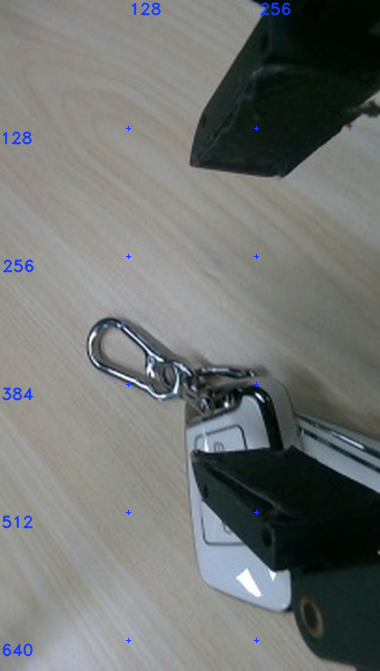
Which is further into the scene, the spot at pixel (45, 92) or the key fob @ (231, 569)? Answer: The spot at pixel (45, 92)
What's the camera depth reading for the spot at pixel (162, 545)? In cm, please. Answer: 14.9 cm
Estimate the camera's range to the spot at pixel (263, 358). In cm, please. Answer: 13.5 cm
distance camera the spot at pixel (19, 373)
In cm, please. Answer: 18.1 cm
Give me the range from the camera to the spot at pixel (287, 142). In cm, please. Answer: 8.3 cm
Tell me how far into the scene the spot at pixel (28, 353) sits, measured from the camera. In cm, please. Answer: 17.9 cm
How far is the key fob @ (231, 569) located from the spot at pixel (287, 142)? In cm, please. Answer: 11.4 cm
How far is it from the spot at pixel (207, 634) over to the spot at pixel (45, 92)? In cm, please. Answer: 22.7 cm
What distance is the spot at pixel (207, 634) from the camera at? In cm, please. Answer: 14.1 cm
